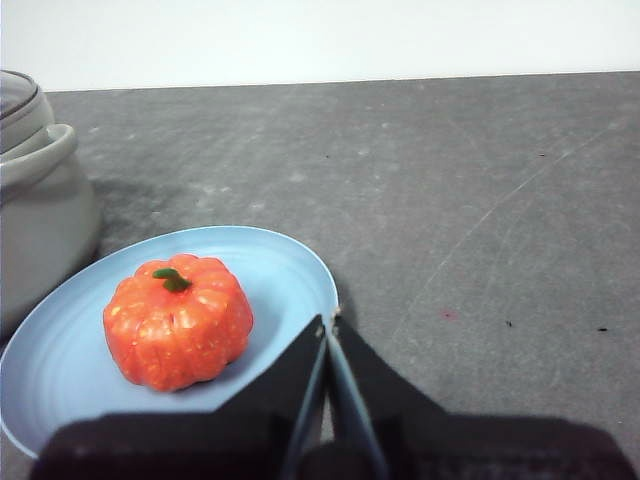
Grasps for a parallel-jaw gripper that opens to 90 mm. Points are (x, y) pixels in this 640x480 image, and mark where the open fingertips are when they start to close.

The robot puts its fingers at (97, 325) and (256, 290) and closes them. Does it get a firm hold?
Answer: Yes

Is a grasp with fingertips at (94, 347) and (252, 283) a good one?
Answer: Yes

